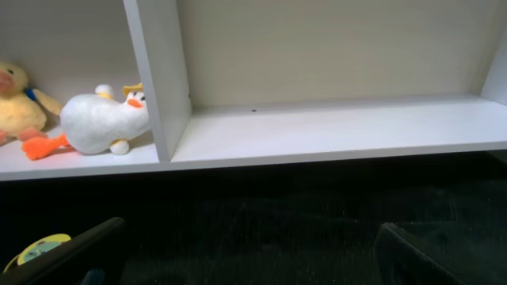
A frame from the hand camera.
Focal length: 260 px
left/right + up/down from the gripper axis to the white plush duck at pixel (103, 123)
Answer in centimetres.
left 18.6cm; down 5.2cm
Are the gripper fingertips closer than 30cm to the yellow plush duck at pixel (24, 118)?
no
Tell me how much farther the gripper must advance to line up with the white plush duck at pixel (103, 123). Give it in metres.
approx. 0.214m
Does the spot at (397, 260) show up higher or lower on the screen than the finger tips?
lower
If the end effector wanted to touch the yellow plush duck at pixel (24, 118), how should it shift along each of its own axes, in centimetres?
left 34.3cm; down 7.2cm; forward 27.5cm
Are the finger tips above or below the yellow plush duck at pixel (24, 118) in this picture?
below
